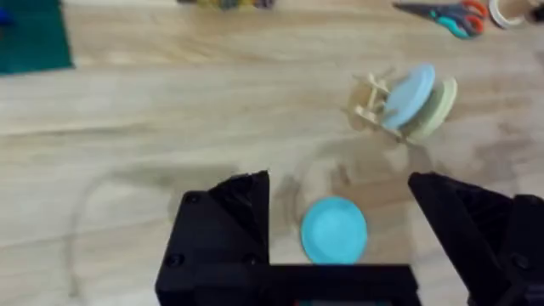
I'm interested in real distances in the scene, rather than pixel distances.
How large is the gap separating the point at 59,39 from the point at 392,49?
550 mm

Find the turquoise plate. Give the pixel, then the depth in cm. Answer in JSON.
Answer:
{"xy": [334, 229], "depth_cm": 49.5}

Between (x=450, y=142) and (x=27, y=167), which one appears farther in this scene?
(x=450, y=142)

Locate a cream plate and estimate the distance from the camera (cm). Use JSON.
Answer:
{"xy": [435, 110], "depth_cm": 46.5}

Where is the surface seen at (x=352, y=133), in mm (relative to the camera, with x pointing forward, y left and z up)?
(537, -144, 38)

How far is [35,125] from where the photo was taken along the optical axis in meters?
0.403

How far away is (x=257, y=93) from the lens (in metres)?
0.499

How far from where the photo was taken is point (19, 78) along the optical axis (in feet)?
1.333

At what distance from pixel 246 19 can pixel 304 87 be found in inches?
5.80

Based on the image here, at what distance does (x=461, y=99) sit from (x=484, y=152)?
116 millimetres

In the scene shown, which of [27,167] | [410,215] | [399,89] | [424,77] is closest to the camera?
[27,167]

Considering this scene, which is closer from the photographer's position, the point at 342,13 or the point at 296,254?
the point at 296,254

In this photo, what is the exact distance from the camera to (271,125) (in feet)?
1.632

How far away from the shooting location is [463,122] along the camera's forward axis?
24.11 inches

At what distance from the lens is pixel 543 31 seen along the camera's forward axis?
0.722 metres

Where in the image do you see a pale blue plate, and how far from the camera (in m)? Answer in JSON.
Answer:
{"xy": [410, 93], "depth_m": 0.465}

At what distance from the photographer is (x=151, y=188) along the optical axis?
0.432 m

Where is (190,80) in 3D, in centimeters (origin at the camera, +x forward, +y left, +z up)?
(47.1, 11.9, 11.5)

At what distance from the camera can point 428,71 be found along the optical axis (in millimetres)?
461

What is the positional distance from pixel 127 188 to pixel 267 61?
0.290m
